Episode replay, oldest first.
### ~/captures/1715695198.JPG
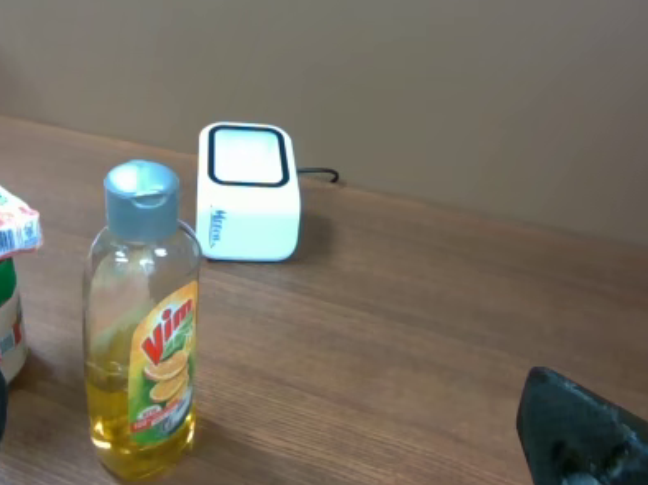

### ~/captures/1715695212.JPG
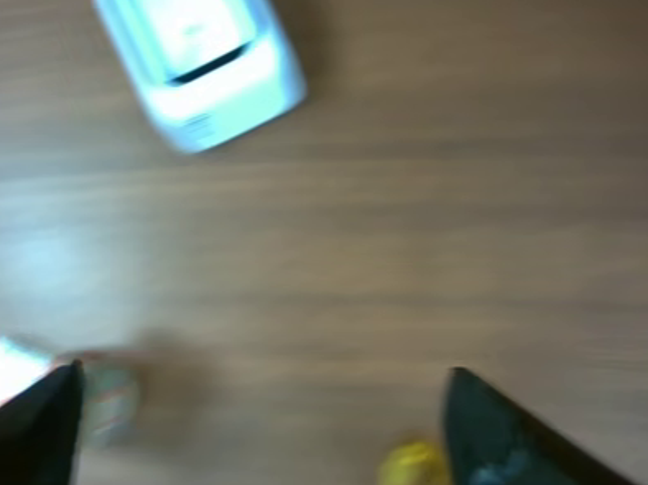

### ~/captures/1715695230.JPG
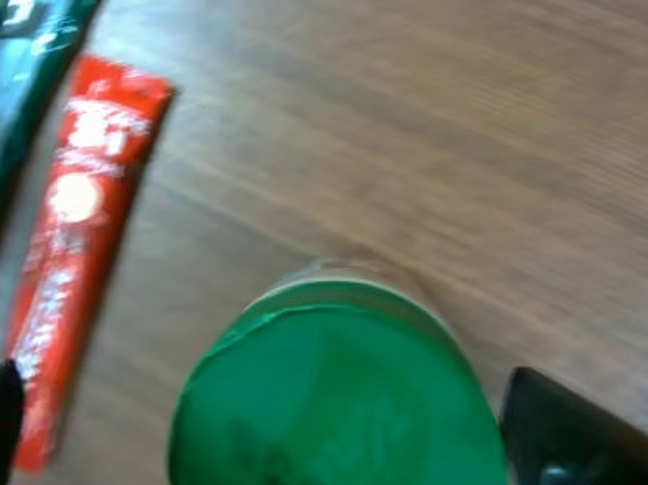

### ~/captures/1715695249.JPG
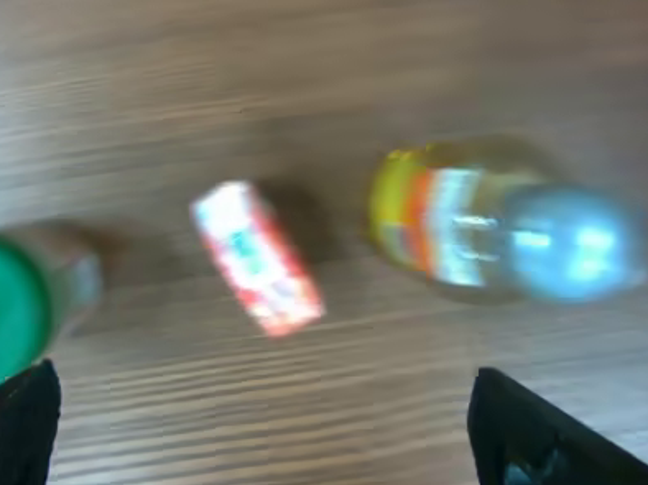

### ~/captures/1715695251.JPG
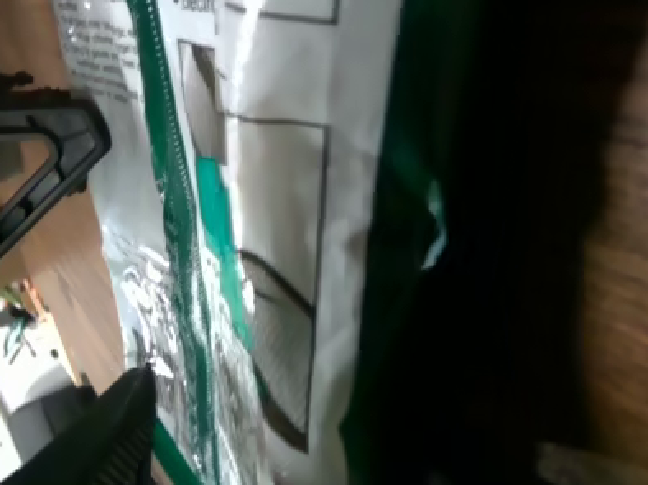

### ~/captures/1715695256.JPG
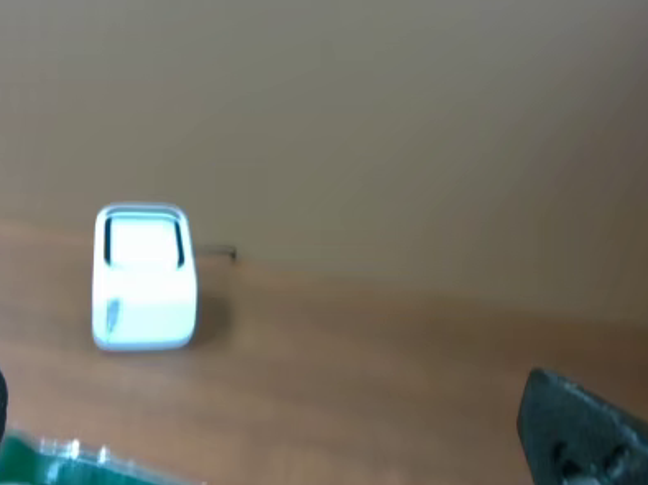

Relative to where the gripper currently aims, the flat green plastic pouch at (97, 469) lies 11 centimetres left and 22 centimetres down.
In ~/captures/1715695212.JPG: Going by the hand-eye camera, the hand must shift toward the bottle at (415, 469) down.
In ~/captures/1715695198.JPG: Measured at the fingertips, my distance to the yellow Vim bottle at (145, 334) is 15 centimetres.
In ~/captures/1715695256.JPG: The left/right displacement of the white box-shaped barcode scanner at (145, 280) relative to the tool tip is 10 centimetres left.
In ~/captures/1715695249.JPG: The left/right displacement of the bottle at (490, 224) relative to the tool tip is 6 centimetres right.
